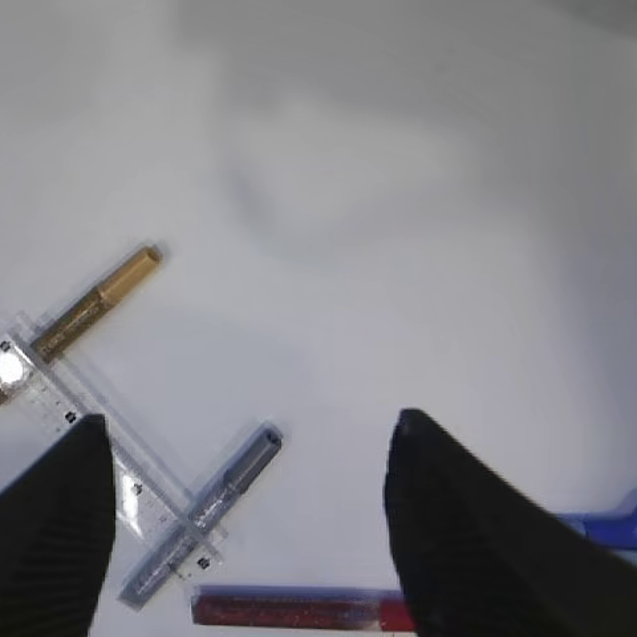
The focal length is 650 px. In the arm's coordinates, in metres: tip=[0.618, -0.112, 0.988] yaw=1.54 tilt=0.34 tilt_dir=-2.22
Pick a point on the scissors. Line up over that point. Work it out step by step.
Scissors: pixel (619, 531)
Where the gripper would land: (352, 255)
Gap right in the picture ≈ 0.122 m
Gap up in the picture ≈ -0.114 m
Picture right, in the arm's axes = (cos(yaw), sin(yaw)) = (cos(1.54), sin(1.54)) = (0.031, 1.000)
Picture up, in the arm's axes = (-sin(yaw), cos(yaw)) = (-1.000, 0.031)
Move = gap right × picture right + gap up × picture up = 0.122 × (0.031, 1.000) + (-0.114) × (-1.000, 0.031) = (0.118, 0.118) m
New position = tip + move = (0.618, -0.112) + (0.118, 0.118) = (0.736, 0.006) m
Distance to move = √(0.118² + 0.118²) = 0.167 m
Lined up to begin with (within 0.02 m)? 0.167 ≥ 0.02, so no
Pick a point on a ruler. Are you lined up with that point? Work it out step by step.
Ruler: pixel (128, 481)
Where the gripper would land: (352, 255)
Gap right in the picture ≈ -0.112 m
Gap up in the picture ≈ -0.125 m
Picture right, in the arm's axes = (cos(yaw), sin(yaw)) = (cos(1.54), sin(1.54)) = (0.031, 1.000)
Picture up, in the arm's axes = (-sin(yaw), cos(yaw)) = (-1.000, 0.031)
Move = gap right × picture right + gap up × picture up = -0.112 × (0.031, 1.000) + (-0.125) × (-1.000, 0.031) = (0.122, -0.116) m
New position = tip + move = (0.618, -0.112) + (0.122, -0.116) = (0.740, -0.228) m
Distance to move = √(0.122² + (-0.116)²) = 0.168 m
Lined up (within 0.02 m)? 0.168 ≥ 0.02, so no
